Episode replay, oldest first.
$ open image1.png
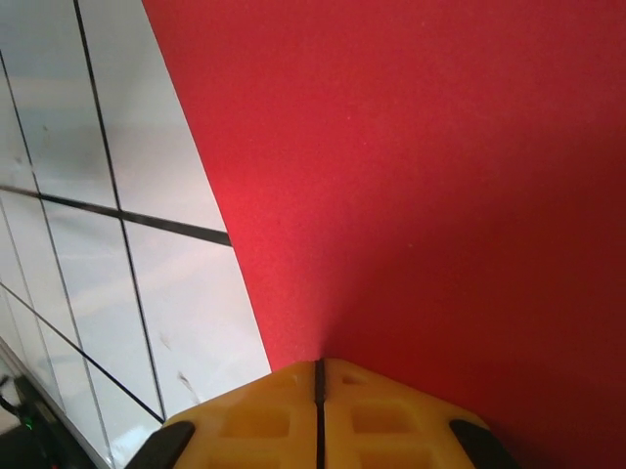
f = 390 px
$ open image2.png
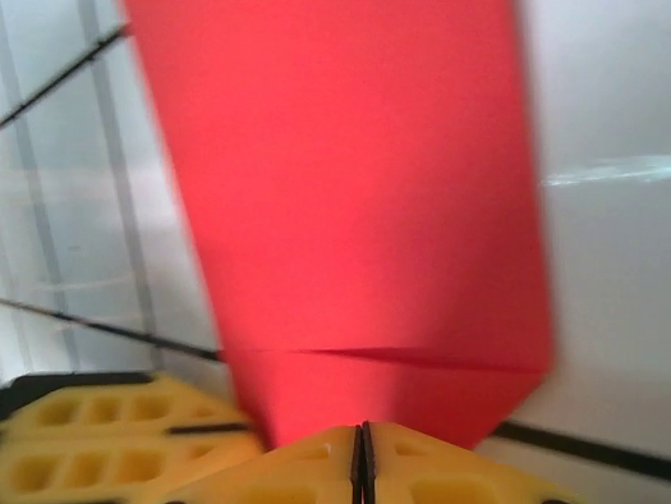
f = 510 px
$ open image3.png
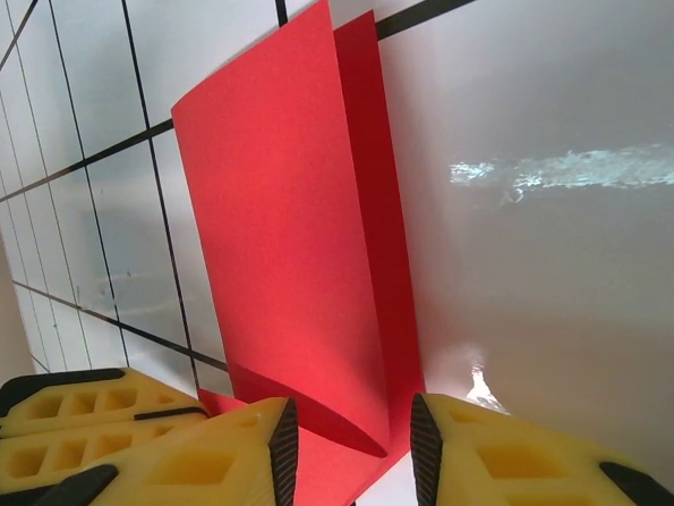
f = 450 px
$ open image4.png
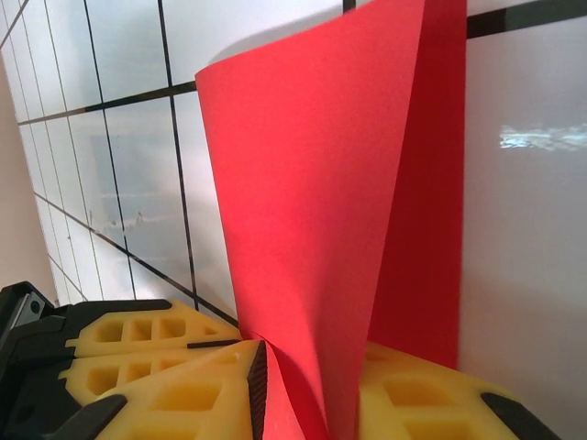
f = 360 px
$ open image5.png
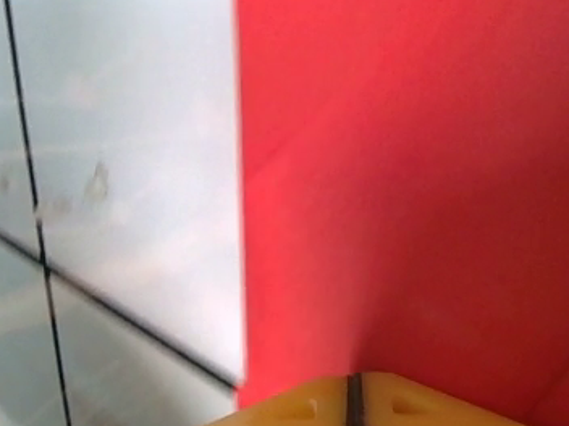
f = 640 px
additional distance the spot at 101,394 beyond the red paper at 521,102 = 11.0 centimeters
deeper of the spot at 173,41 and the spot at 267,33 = the spot at 173,41
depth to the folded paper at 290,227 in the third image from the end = 13.0 centimeters
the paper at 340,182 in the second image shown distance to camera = 10.1 centimeters
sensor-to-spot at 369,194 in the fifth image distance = 8.2 centimeters
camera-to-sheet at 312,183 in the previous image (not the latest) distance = 8.6 centimeters
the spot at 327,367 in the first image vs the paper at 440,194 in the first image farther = the spot at 327,367 in the first image
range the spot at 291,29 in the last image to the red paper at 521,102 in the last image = 3.4 centimeters
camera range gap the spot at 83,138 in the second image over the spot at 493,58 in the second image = 11.8 centimeters
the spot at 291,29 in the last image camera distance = 8.5 centimeters
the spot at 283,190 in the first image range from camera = 8.6 centimeters
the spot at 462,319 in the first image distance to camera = 6.6 centimeters
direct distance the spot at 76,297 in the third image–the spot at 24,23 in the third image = 19.4 centimeters
